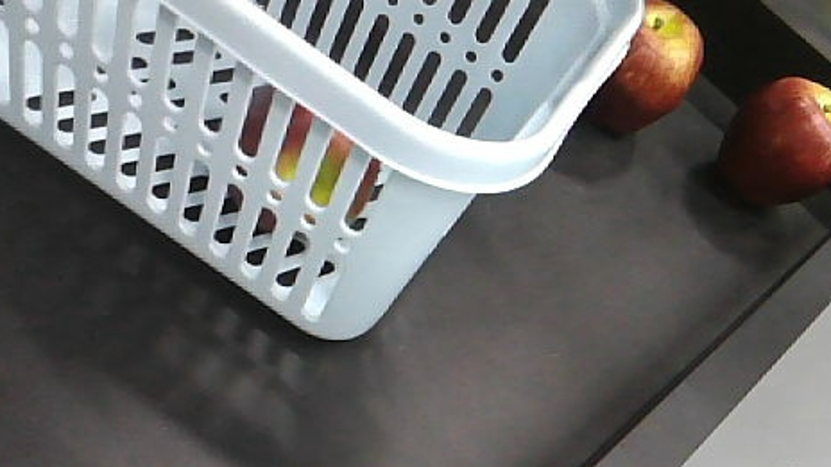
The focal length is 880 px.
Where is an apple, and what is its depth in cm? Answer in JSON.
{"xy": [790, 140], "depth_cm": 56.3}
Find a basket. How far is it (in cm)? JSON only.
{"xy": [276, 178], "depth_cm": 33.9}
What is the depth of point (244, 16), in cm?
27.8
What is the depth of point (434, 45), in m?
0.457
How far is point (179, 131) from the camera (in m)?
0.343
